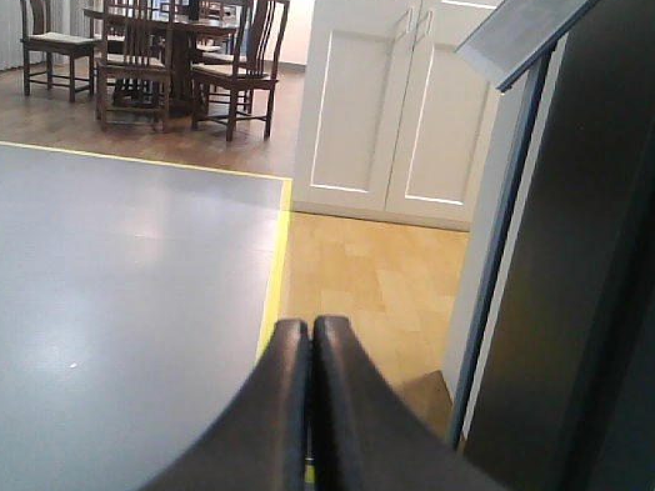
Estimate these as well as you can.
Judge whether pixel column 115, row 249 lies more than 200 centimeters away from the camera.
yes
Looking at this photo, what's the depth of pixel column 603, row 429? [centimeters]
39.8 centimeters, roughly.
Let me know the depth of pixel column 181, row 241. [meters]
Approximately 2.591 meters.
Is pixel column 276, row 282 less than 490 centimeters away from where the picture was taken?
yes
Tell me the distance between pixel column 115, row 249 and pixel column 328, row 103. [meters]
Approximately 1.249 meters.
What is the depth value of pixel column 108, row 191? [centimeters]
Approximately 305.5 centimeters.
